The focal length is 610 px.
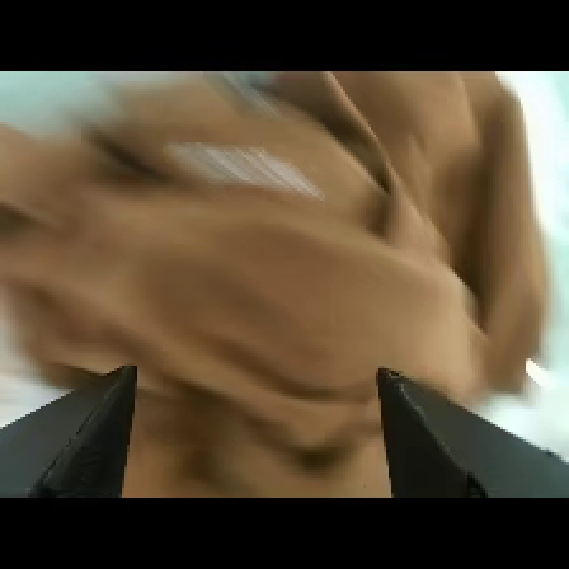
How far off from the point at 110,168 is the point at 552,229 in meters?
0.257

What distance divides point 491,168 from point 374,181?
7.7 cm

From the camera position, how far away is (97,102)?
0.828 feet

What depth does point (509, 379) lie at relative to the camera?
35.9 cm

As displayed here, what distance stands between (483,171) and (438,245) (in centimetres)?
5.0

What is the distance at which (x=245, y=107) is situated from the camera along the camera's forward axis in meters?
0.277

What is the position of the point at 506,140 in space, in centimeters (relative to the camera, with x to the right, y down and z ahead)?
(13.3, -8.4, 33.5)

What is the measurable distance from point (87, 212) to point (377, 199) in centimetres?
14.0

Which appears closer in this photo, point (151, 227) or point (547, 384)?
point (151, 227)

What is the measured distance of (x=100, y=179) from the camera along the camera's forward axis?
0.258 meters

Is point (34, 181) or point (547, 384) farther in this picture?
point (547, 384)

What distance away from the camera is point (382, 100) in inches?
12.03

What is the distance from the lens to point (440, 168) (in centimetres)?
32.6

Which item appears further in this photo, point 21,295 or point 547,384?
point 547,384

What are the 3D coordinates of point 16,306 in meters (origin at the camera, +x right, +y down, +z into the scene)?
(-0.102, 0.005, 0.249)

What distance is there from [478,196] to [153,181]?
18.2cm

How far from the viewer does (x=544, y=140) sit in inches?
13.74

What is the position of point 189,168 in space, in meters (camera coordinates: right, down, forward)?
(-0.034, -0.056, 0.271)

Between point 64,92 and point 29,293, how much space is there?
0.083m

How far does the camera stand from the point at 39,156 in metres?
0.247

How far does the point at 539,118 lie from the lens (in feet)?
1.133
